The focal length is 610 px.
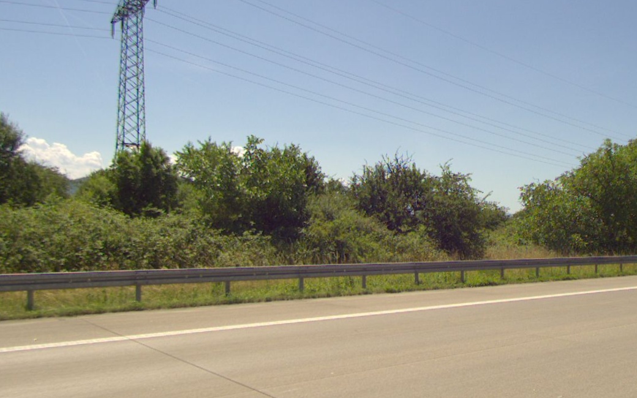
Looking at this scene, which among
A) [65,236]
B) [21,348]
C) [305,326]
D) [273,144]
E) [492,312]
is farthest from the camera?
[273,144]

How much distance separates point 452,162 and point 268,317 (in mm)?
24702

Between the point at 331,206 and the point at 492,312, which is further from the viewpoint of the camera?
the point at 331,206

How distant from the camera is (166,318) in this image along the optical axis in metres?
10.9

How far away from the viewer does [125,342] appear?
853cm

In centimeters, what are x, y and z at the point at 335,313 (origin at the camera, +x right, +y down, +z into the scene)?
(33, 207, 1133)

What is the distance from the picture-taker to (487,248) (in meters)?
34.4

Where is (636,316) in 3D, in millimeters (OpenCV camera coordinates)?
(5737, 2042, 10384)

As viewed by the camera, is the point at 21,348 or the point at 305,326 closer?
the point at 21,348

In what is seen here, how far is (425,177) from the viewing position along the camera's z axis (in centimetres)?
3475

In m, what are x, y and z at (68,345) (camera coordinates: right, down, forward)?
(-3.29, 1.88, 8.35)

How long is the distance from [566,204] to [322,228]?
774 inches

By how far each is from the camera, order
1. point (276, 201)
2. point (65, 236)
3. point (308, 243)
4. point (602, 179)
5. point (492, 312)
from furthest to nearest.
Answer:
1. point (602, 179)
2. point (276, 201)
3. point (308, 243)
4. point (65, 236)
5. point (492, 312)

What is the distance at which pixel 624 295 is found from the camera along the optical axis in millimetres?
14344

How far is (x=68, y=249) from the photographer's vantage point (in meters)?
19.8

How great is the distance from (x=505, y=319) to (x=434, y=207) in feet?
72.5

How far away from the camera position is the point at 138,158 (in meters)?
34.4

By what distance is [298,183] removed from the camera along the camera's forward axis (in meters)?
27.1

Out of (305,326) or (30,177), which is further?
(30,177)

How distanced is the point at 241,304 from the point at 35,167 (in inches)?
1112

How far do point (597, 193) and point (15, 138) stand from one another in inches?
1395

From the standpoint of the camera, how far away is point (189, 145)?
38195 mm

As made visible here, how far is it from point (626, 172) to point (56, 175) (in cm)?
3645
